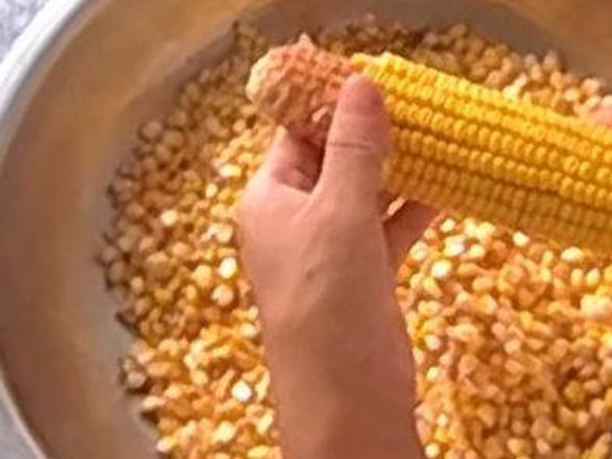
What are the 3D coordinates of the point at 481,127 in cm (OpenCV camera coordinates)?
(6.9, -4.0, 47.9)

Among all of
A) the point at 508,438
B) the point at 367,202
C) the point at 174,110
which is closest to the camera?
the point at 367,202

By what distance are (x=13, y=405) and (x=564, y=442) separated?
0.807 feet

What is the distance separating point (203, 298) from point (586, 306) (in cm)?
19.4

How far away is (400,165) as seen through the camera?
48.8cm

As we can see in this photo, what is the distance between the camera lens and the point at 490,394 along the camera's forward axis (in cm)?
56.1

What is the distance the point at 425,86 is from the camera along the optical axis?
487 millimetres

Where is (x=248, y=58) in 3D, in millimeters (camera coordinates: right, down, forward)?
(-31, -94, 683)

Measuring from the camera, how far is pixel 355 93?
47.7cm

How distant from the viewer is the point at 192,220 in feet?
2.132

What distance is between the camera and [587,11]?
0.610m

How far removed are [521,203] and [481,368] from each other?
10.9cm

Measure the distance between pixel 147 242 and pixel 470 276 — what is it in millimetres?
178

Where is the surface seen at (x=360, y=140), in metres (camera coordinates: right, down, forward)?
(0.021, -0.034, 0.472)

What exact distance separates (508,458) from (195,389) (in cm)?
16.3

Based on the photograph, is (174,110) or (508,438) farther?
(174,110)

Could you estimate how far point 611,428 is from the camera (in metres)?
0.555

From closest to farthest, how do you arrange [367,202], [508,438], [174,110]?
[367,202]
[508,438]
[174,110]

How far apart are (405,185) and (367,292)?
0.188 ft

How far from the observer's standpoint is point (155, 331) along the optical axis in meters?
0.647

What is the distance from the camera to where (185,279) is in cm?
64.5

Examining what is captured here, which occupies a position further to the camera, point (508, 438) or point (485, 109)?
point (508, 438)
